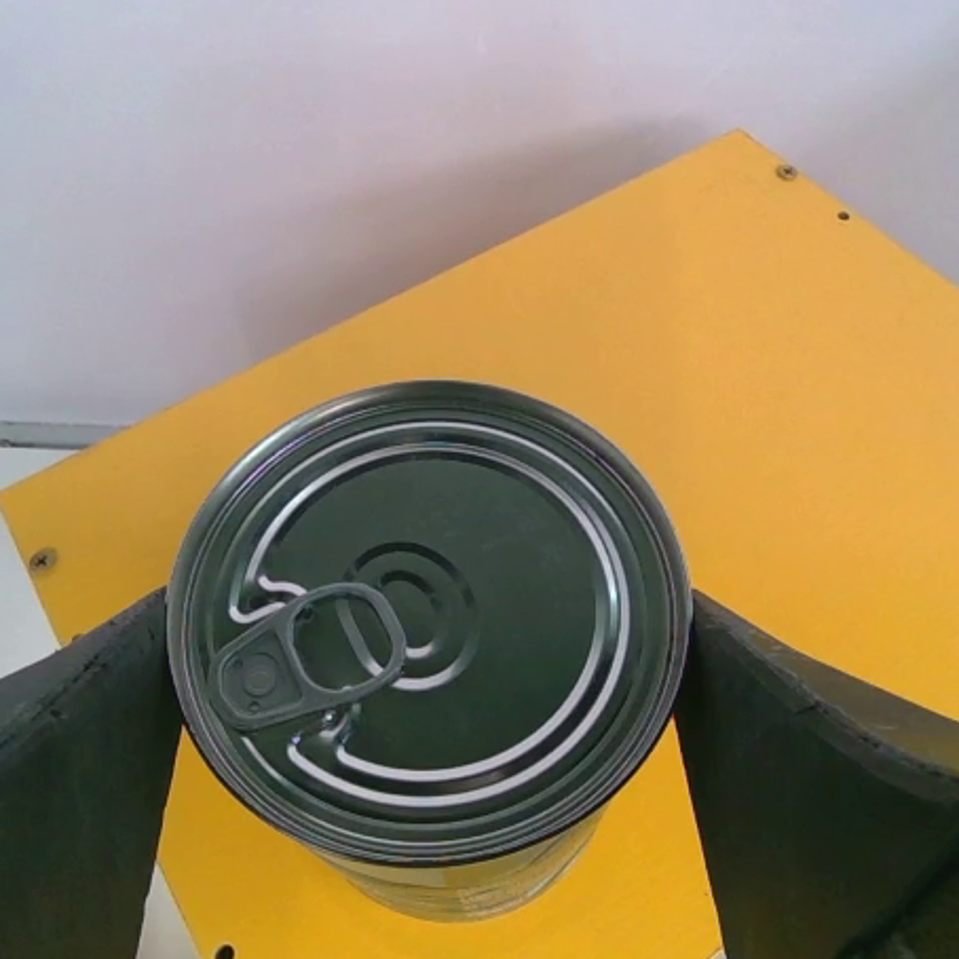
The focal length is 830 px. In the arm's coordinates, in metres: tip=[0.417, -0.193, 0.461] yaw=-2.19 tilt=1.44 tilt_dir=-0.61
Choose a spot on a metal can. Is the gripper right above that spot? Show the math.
Metal can: at (429, 622)
Spot straight below the gripper: (429, 610)
Offset right in the picture ≈ 0.000 m
Offset up in the picture ≈ -0.007 m
Picture right, in the arm's axes = (cos(yaw), sin(yaw)) = (cos(-2.19), sin(-2.19)) = (-0.580, -0.814)
Picture up, in the arm's axes = (-sin(yaw), cos(yaw)) = (0.814, -0.580)
Move = offset right * picture right + offset up * picture up = 0.000 * (-0.580, -0.814) + (-0.007) * (0.814, -0.580) = (-0.006, 0.004) m
Target = tip + move = (0.417, -0.193) + (-0.006, 0.004) = (0.411, -0.189) m
Length of the move = sqrt((-0.006)^2 + 0.004^2) = 0.007 m
Lined up (within 0.02 m)? 0.007 < 0.02, so yes
